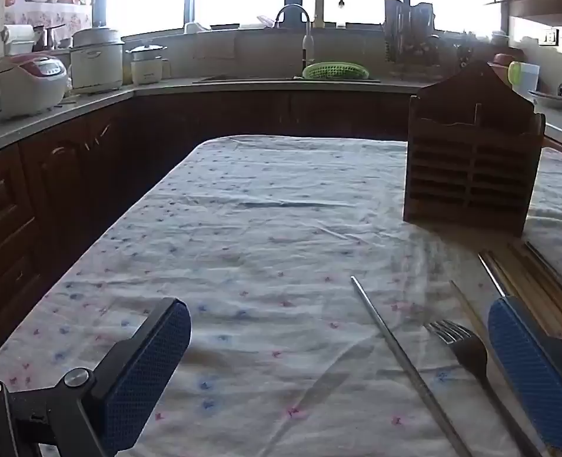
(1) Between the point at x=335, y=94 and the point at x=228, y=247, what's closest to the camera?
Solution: point at x=228, y=247
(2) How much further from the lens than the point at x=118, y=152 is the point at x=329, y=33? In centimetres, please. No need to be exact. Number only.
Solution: 37
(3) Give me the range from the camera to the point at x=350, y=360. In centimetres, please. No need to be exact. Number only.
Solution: 22
